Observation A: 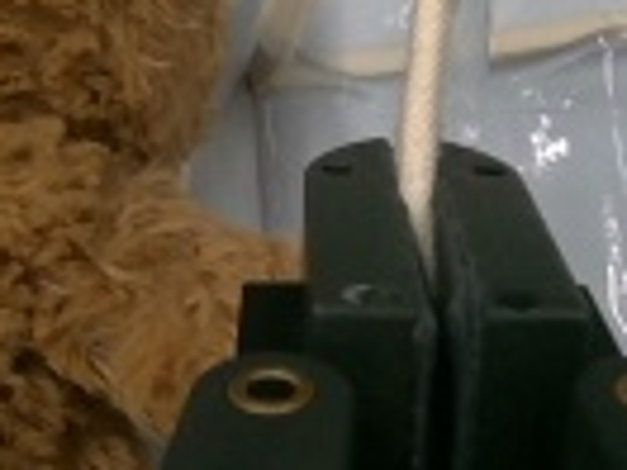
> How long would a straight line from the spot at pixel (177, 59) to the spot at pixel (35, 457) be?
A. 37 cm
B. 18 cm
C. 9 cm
C.
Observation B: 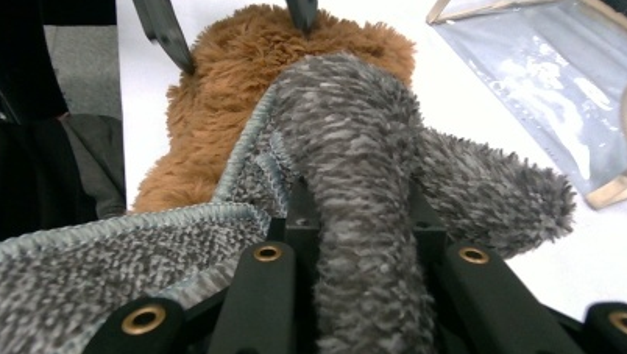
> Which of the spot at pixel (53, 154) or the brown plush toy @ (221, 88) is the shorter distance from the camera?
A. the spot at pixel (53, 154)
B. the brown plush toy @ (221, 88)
B.
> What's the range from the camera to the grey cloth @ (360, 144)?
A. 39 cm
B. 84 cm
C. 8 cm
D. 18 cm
C.
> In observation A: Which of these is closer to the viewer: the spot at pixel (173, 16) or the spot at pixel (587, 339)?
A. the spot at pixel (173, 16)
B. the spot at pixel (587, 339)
B.
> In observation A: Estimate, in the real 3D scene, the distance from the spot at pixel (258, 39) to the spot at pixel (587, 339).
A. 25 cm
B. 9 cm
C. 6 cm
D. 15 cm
A.
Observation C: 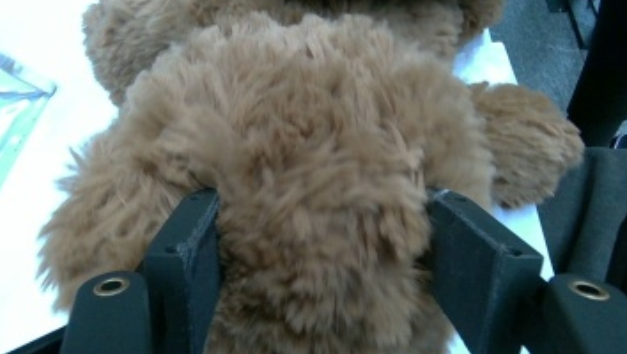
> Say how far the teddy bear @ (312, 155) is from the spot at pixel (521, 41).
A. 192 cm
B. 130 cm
B.
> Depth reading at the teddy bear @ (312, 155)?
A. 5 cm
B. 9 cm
B.
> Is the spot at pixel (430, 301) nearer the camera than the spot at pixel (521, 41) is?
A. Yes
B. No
A.
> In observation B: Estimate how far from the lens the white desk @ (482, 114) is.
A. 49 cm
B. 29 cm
B.
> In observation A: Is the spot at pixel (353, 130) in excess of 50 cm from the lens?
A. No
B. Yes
A.
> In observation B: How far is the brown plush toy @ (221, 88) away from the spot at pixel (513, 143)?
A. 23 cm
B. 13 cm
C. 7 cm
A.
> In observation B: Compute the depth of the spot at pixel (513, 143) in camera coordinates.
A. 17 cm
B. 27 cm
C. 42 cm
B.
